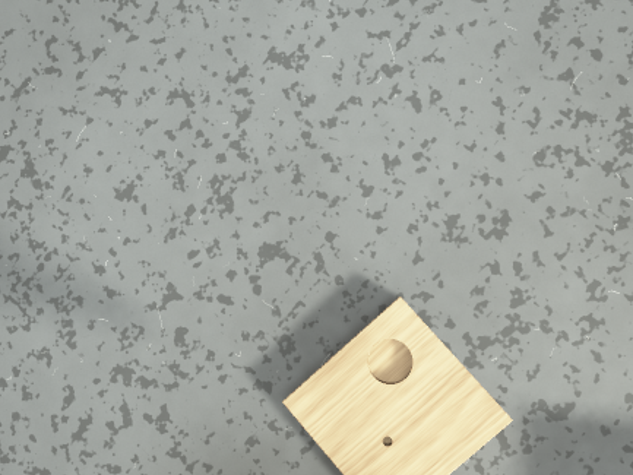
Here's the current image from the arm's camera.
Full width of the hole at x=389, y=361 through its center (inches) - 0.8 inches
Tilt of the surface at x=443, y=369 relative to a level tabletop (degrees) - 0°
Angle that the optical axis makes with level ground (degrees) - 77°
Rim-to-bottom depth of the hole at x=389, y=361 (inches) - 0.3 inches
